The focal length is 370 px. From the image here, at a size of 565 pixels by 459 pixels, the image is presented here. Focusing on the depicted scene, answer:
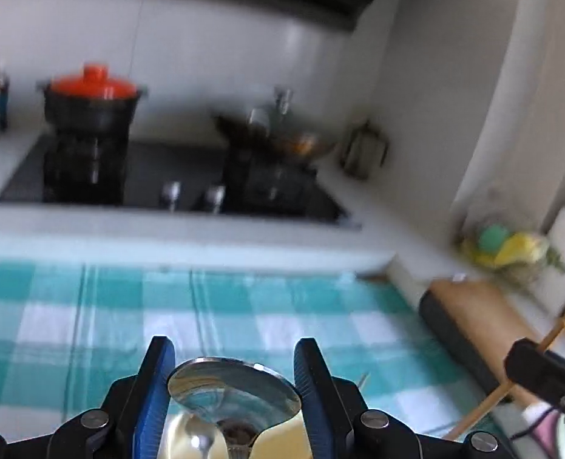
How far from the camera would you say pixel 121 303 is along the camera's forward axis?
49.9 centimetres

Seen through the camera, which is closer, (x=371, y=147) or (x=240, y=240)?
(x=240, y=240)

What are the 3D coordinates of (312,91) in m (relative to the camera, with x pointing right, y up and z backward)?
(0.103, 0.438, -1.138)

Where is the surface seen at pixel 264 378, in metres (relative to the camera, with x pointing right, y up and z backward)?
(-0.004, -0.042, -0.101)

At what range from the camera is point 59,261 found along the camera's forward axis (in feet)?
1.692

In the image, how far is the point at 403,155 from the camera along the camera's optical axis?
1.075m

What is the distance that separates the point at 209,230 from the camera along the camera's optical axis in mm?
648

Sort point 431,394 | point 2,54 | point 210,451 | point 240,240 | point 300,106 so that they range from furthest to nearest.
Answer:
point 300,106, point 2,54, point 240,240, point 431,394, point 210,451

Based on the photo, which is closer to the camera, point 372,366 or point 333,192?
point 372,366

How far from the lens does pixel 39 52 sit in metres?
0.779

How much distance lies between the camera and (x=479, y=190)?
2.939 ft

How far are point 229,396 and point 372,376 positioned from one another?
0.482m

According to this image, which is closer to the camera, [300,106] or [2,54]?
[2,54]

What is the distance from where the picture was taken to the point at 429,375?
22.00 inches

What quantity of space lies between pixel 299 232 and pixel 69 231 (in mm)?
427

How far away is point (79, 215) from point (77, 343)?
0.247 metres

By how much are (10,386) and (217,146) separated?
0.875 m

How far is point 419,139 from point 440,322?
23.07 inches

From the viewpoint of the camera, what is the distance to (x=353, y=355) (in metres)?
0.554

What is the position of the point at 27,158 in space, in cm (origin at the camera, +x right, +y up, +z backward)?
(-55.8, 16.9, -68.5)

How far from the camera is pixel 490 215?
850 millimetres

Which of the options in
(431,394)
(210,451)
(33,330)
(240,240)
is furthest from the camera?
(240,240)

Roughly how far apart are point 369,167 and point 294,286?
659 mm
